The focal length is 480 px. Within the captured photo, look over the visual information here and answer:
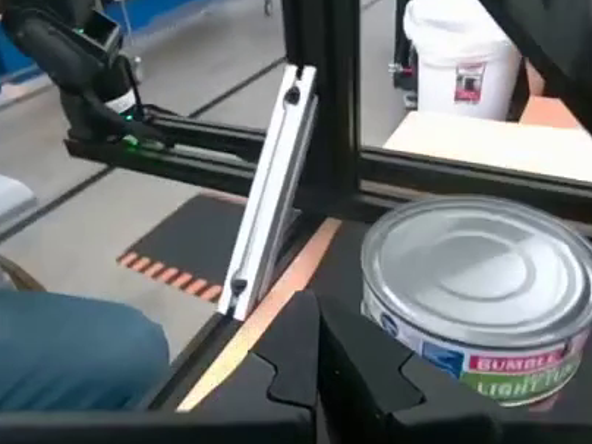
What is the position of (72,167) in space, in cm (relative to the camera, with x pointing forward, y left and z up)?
(217.1, 104.8, 25.4)

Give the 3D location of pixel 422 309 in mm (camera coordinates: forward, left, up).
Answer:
(170, -45, -31)

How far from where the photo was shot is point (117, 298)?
1423mm

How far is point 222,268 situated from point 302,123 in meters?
1.26

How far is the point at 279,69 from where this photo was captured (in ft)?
9.40

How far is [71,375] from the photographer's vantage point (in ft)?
1.61

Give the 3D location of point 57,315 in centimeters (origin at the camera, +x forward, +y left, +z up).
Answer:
(52.8, 27.3, -10.8)

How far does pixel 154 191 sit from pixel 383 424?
1981mm

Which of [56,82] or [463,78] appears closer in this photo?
[56,82]

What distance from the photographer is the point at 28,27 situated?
35.4 cm

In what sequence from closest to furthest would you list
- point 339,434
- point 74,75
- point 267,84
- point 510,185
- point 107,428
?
point 107,428, point 339,434, point 510,185, point 74,75, point 267,84

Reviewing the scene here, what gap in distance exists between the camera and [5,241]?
1713 mm

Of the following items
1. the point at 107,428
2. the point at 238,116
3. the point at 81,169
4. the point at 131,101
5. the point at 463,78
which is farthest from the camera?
the point at 238,116

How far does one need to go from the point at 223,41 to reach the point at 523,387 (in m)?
3.55

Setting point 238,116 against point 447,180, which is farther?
point 238,116

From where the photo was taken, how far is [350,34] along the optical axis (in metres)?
0.27

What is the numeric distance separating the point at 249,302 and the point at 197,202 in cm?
161.5

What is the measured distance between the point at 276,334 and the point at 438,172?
279mm

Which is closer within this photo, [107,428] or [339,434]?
[107,428]

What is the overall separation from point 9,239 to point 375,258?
6.204 feet

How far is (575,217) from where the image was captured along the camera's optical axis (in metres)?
0.31

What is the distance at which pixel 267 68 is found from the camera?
113.84 inches

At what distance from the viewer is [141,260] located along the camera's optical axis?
1563 mm
